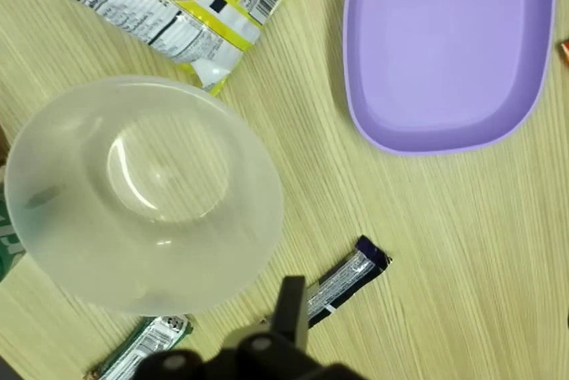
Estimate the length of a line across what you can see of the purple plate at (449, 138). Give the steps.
Physical size ~ 18.3 cm
Edges: (344, 78), (545, 78)
Size in pixels = 545 - 344 = 201 px
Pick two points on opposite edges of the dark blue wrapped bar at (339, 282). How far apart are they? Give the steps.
Physical size ~ 3.7 cm
Edges: (328, 271), (352, 295)
Size in pixels = sqrt((352 - 328)**2 + (295 - 271)**2) = 34 px
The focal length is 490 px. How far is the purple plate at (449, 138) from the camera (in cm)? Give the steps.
Depth = focal length * physical size / size in pixels = 490 * 18.3 / 201 = 44.6 cm
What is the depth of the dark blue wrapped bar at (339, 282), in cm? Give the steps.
Depth = focal length * physical size / size in pixels = 490 * 3.7 / 34 = 53.3 cm
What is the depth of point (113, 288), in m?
0.44
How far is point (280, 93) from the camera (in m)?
0.44
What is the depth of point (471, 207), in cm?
52.8
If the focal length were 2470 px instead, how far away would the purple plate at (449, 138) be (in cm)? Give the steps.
Depth = focal length * physical size / size in pixels = 2470 * 18.3 / 201 = 224.9 cm
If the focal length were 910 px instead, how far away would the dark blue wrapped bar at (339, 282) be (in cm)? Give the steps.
Depth = focal length * physical size / size in pixels = 910 * 3.7 / 34 = 99.0 cm
